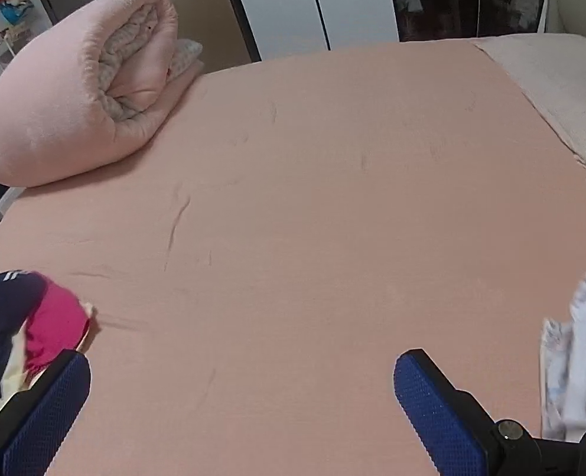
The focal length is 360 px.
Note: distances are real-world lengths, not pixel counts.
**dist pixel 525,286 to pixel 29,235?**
About 37.6 in.

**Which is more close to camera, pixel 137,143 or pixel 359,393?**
Pixel 359,393.

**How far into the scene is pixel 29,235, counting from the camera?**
About 27.6 in.

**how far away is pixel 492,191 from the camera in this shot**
About 18.7 in.

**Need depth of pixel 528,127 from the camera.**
About 21.9 in.

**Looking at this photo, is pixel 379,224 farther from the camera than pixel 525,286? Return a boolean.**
True

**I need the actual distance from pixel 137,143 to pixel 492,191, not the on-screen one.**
About 29.8 in.

